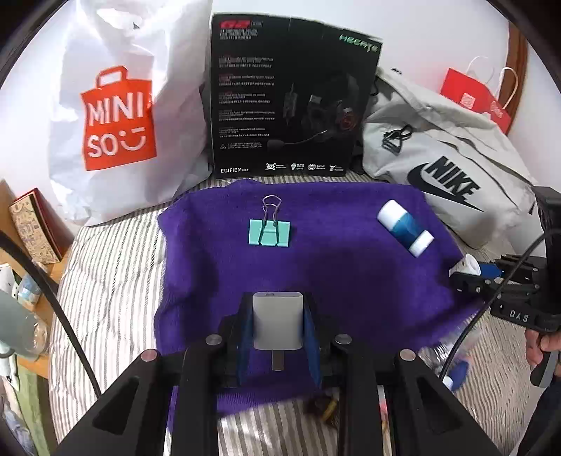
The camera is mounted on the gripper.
Is it the case that pixel 425,170 is closer to the camera than pixel 265,227?
(A) No
(B) Yes
Answer: (A) No
Please compare pixel 361,268 and pixel 271,327 and say which is nearer to the camera.
(A) pixel 361,268
(B) pixel 271,327
Answer: (B) pixel 271,327
Pick the farther one: pixel 389,151 or pixel 267,98.
(A) pixel 267,98
(B) pixel 389,151
Answer: (B) pixel 389,151
what depth is pixel 367,302 at
(A) 28 mm
(B) 103 mm
(C) 197 mm
(D) 54 mm
Answer: (C) 197 mm
